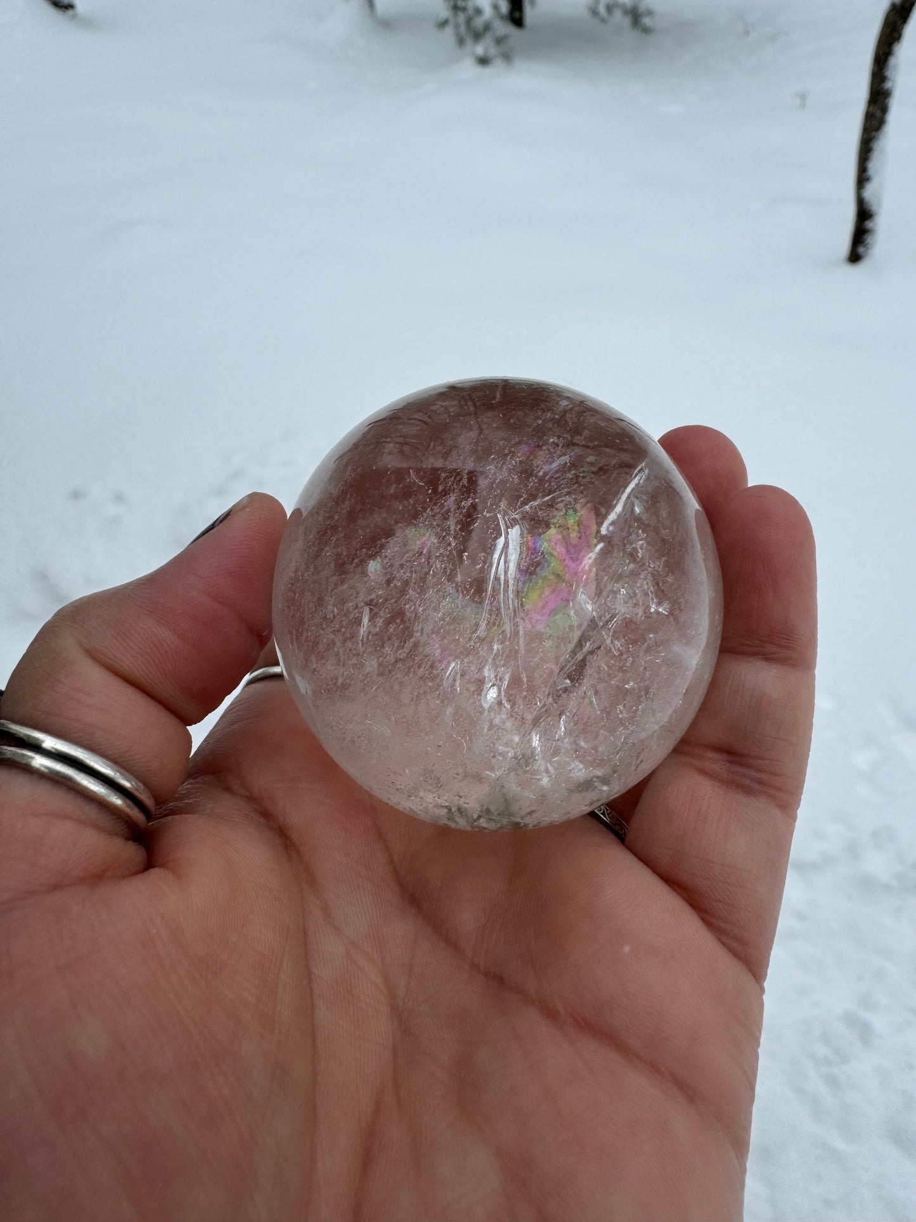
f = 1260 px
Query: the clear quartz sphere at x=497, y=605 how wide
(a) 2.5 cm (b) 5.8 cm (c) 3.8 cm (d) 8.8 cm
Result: b
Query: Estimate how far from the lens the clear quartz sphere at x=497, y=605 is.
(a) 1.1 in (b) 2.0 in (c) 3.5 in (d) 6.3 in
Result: d
